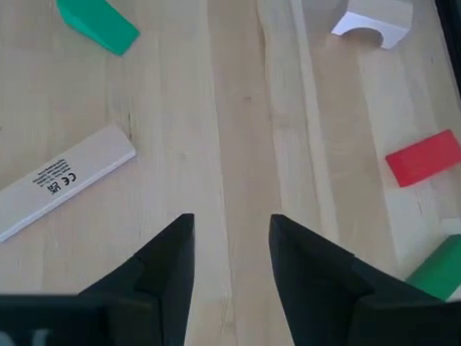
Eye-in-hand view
If the picture were gradually cropped from its left side, which of the plain tan wooden block at (32, 196) or the green block at (456, 257) would survive longer?
Answer:
the green block
If the red block at (434, 155) drifted to the right in the image, would it gain clearance from the plain tan wooden block at (32, 196)?
Answer:
yes
Is it true that the green block at (456, 257) is anywhere but the left half of the image?
Answer:
yes
Which direction, left or right, do you sweep the red block at (434, 155) to get it closer to the gripper, as the camera sees it?
Answer:
left
